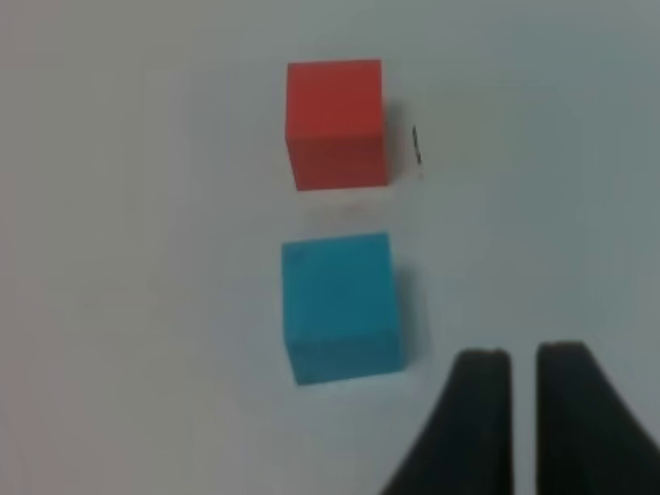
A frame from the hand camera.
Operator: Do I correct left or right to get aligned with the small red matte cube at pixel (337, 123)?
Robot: left
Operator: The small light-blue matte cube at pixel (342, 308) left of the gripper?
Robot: yes
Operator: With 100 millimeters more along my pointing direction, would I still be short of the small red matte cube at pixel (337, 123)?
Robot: yes
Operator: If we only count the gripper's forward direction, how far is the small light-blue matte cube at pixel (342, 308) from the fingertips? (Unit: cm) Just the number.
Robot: 20.0
